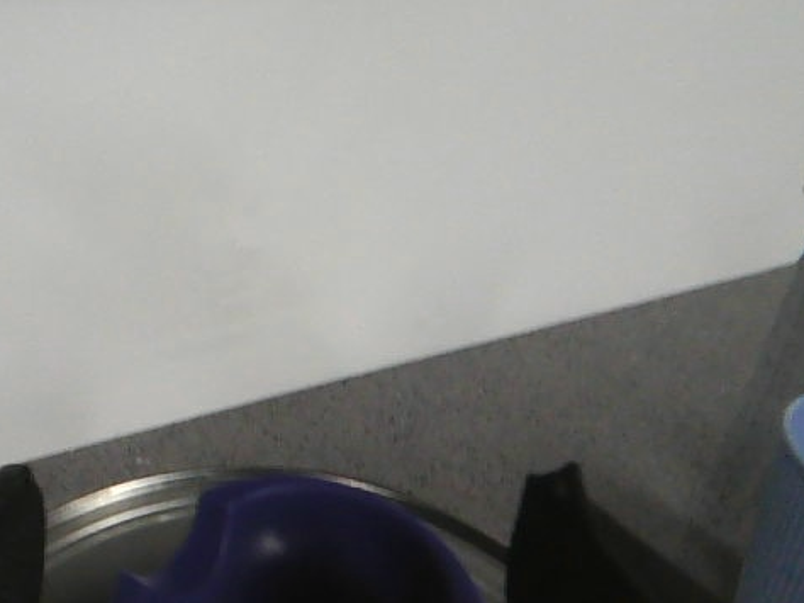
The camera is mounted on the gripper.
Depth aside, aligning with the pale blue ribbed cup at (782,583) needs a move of 19.3 cm to the right and 14.6 cm down.
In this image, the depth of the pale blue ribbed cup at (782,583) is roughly 32.3 cm.
